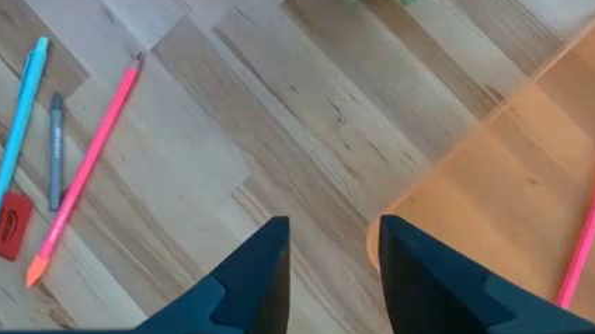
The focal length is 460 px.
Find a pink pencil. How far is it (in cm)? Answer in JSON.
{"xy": [42, 258], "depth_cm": 33.3}
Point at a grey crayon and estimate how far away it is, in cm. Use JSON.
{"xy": [55, 181], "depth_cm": 33.6}
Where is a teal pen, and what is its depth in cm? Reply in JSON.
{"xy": [32, 69], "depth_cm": 33.8}
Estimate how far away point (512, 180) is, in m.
0.307
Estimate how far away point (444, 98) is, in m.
0.315
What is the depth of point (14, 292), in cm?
33.8
